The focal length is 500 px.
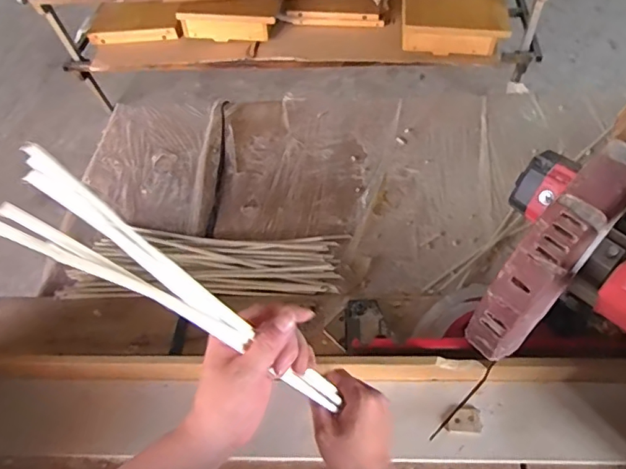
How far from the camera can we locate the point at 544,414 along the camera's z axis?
61.0 cm

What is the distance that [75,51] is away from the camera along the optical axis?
2.19 metres

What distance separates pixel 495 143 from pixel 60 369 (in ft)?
3.01

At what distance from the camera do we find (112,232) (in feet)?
1.10

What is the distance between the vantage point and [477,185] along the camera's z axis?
1.02 metres

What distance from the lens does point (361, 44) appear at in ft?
7.10

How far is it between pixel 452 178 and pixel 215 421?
0.79 m

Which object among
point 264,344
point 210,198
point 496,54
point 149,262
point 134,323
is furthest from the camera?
point 496,54

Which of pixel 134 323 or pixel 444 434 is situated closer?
pixel 444 434

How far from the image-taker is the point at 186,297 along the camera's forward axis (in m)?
0.37

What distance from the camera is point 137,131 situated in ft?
3.95

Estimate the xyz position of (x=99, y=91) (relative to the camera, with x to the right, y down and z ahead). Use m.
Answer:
(-1.028, -0.691, 2.457)

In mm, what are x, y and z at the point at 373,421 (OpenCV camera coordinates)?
(60, 185, 488)

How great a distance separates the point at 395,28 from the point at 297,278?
1.59m

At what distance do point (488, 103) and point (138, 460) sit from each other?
1065 mm

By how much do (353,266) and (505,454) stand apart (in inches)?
16.61

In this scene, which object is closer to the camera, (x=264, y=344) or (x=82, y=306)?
(x=264, y=344)

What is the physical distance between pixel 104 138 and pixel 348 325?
2.593 ft

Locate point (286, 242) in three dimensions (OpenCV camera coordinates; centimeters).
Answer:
(-5.0, 1.6, 95.3)

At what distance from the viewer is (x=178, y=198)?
41.97 inches

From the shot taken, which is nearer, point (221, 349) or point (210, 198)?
point (221, 349)

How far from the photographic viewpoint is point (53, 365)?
0.66 metres

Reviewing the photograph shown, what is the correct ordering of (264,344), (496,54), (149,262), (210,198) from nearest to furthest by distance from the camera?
(149,262), (264,344), (210,198), (496,54)
